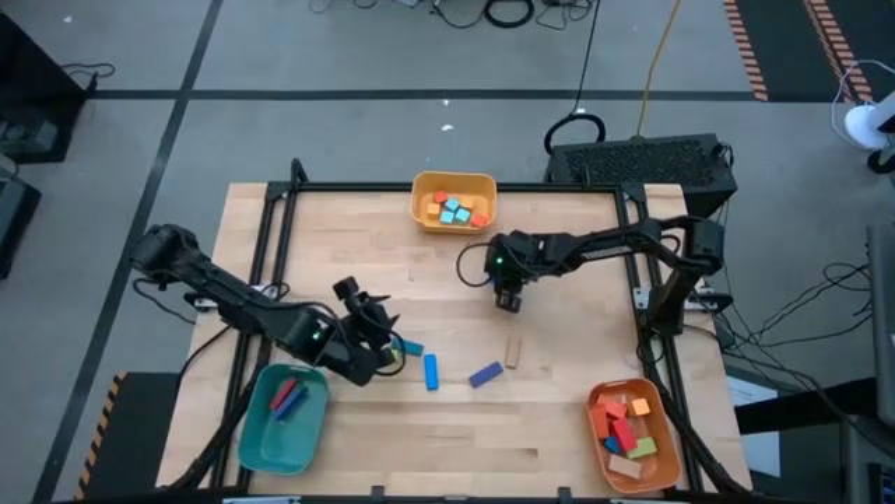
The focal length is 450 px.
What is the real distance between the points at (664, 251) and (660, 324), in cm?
28.6
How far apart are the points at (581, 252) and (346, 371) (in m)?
0.447
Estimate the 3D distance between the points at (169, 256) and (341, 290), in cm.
28.0
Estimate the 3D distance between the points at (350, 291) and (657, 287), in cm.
61.8
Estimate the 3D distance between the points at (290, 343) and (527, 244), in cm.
47.7
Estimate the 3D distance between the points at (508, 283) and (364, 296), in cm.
33.5
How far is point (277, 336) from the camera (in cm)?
68.4
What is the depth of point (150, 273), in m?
0.657
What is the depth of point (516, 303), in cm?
98.5
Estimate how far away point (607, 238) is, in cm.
75.9
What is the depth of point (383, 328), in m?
0.770
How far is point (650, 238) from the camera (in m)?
0.700
